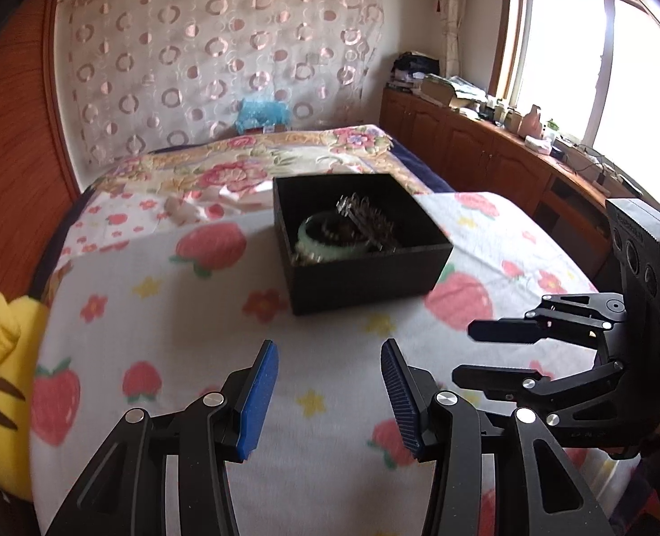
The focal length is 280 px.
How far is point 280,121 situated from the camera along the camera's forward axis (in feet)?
5.615

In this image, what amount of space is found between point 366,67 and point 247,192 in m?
1.671

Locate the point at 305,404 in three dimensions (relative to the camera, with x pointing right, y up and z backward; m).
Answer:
(-0.016, -0.087, -0.161)

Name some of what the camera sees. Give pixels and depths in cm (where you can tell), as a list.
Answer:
- pale green bangle (327,236)
- yellow plush toy (2,390)
- black open box (366,268): 19.0 cm
- floral quilt (249,166): 102.0 cm
- strawberry-print blanket (188,332): 18.9 cm
- wooden cabinet (487,152): 123.5 cm

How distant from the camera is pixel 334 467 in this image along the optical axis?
0.434 feet

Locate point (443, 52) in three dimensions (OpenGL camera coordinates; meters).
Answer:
(0.849, 1.633, -1.470)

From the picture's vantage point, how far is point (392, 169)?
3.551ft

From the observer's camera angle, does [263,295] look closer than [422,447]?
No

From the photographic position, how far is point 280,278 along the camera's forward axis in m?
0.237

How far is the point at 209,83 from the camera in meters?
1.420

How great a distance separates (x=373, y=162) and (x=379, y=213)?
928 mm

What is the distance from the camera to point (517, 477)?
0.136ft

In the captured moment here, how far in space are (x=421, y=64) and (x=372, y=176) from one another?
2.034 m

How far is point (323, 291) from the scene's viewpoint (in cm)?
19.6

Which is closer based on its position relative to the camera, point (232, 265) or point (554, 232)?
point (232, 265)

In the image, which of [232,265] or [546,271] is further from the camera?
[546,271]

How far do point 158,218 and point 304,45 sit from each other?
5.296 feet

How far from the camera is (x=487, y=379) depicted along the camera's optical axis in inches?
5.03
